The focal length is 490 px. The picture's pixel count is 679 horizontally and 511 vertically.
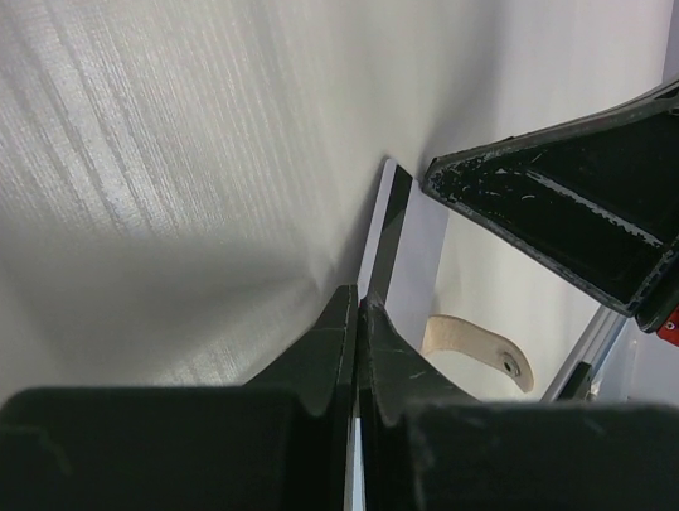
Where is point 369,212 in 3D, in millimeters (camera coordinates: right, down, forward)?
(10, -14, 164)

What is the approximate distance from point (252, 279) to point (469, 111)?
0.115 meters

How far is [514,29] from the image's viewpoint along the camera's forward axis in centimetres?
20.4

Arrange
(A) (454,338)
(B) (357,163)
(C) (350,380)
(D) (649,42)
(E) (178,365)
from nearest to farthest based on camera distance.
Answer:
1. (C) (350,380)
2. (E) (178,365)
3. (B) (357,163)
4. (A) (454,338)
5. (D) (649,42)

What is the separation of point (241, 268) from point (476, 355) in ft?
0.389

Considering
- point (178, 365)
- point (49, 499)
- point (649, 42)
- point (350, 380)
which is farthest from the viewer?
point (649, 42)

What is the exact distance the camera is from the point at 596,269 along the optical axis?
157mm

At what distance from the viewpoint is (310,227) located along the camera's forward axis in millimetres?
145

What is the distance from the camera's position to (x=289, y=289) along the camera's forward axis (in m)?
0.145

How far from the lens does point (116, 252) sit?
0.105m

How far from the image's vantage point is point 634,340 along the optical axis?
611 millimetres

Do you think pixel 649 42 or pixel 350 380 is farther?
pixel 649 42

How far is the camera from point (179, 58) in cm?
10.3

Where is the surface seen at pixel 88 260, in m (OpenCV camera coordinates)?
(-0.051, 0.001, 0.101)

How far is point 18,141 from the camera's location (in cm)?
8.6

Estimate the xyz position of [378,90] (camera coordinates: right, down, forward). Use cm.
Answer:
(1.2, -5.1, 15.1)

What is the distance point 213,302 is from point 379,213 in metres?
0.066

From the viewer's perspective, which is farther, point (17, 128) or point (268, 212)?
point (268, 212)

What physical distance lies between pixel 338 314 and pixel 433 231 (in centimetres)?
8.8

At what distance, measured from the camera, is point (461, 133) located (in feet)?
0.635

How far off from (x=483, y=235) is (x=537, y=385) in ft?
0.616

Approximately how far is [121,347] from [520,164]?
5.16 inches

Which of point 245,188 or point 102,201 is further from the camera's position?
point 245,188
